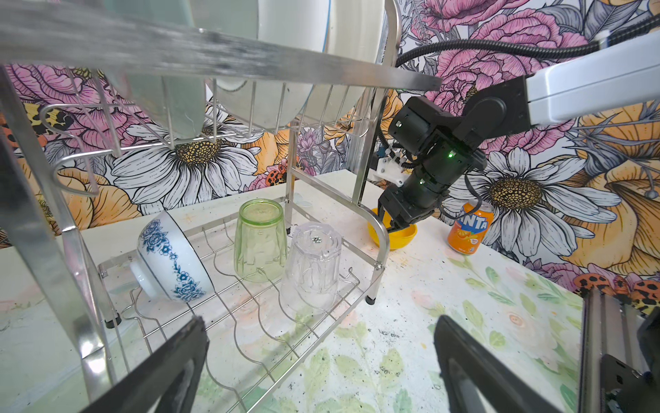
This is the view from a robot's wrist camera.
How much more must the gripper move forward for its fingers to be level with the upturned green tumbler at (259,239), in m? 0.197m from the fingertips.
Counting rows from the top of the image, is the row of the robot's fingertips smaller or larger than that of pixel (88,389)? The row number is smaller for the robot's fingertips.
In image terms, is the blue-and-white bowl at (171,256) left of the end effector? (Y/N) Y
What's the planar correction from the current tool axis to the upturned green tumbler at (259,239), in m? Move 0.081m to the left and 0.099m down.
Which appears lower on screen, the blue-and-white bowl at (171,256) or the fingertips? In the image, the fingertips appear lower than the blue-and-white bowl at (171,256).
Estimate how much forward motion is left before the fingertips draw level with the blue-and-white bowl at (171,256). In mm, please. 139mm along the approach axis.
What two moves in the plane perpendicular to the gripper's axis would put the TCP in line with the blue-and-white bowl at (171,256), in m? It's 0.159m to the left and 0.077m down.
